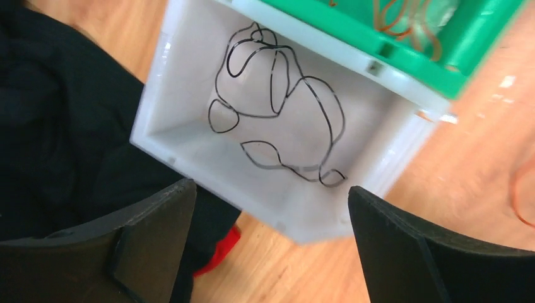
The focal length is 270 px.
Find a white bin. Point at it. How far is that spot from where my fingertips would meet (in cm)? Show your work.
Where the fingertips would meet: at (271, 188), depth ≈ 14.9 cm
White bin: at (301, 206), depth ≈ 20.1 cm
Ahead = object depth − fingertip depth = 20.1 − 14.9 = 5.2 cm
Right of the fingertips ≈ 2.2 cm
Down from the fingertips ≈ 2.0 cm
Straight-line distance = √(ahead² + right² + down²) = √(5.2² + 2.2² + 2.0²) = 6.0 cm
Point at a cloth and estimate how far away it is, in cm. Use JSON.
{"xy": [77, 173], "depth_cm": 30.0}
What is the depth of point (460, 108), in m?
0.200
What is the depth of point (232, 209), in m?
0.256
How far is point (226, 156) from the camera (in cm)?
21.5
